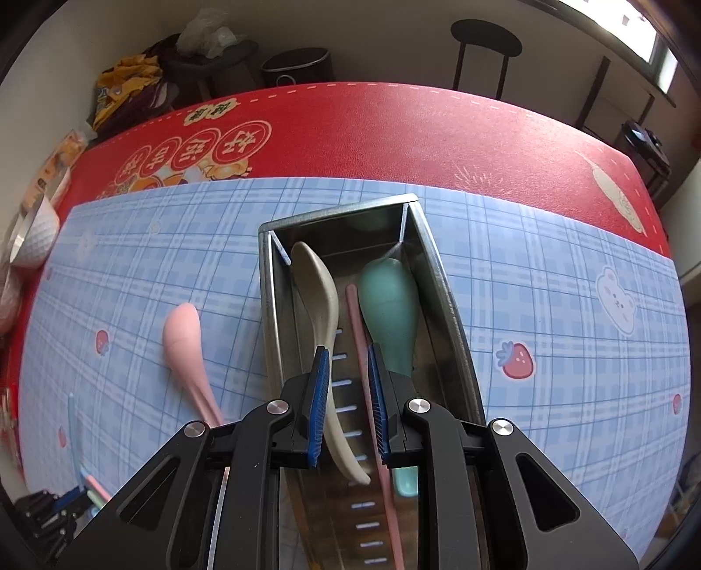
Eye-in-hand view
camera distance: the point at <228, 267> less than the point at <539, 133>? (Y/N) Y
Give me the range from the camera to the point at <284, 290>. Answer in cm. 15.6
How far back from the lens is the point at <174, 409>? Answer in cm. 15.4
